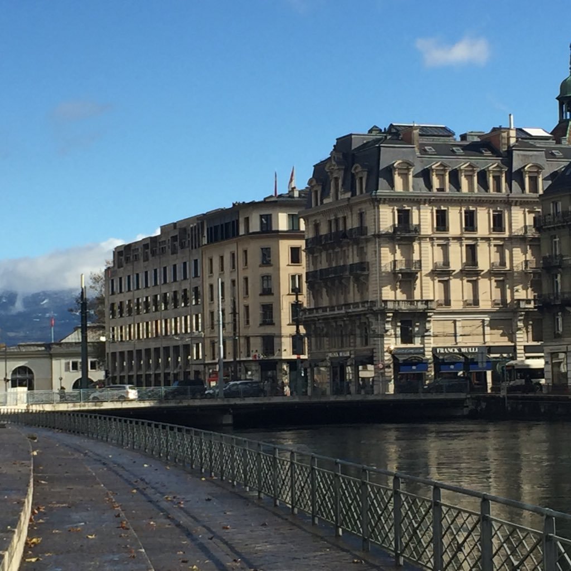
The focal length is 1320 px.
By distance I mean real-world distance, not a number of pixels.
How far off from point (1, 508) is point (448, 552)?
272 inches

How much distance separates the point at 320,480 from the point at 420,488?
17.7 metres

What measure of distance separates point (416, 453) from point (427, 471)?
10.7 m

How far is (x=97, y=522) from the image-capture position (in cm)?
2334

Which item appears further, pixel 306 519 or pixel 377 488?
pixel 306 519

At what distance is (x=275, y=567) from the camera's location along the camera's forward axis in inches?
731

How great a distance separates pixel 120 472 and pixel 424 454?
93.0 ft

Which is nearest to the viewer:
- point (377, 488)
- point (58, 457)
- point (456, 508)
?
point (456, 508)

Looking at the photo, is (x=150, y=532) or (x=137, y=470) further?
(x=137, y=470)

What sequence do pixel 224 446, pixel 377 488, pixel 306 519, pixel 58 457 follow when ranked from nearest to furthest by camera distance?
pixel 377 488 < pixel 306 519 < pixel 224 446 < pixel 58 457

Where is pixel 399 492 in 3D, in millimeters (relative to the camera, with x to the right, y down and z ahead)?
(1641, 2972, 18938)

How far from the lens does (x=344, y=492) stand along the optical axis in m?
21.6

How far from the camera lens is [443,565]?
18.1 meters

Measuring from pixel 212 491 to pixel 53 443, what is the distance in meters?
21.8

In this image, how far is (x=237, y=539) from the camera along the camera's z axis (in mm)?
21453

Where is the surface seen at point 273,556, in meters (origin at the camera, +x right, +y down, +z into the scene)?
(-0.18, 4.04, 19.61)

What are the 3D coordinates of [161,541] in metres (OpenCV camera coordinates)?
(-2.00, 4.12, 21.19)

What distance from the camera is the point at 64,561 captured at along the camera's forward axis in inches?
739

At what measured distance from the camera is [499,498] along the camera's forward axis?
15.6m

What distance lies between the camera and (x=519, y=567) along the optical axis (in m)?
15.2

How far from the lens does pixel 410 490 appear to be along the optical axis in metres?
38.7

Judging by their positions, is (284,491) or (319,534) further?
(284,491)

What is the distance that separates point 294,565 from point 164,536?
371 cm
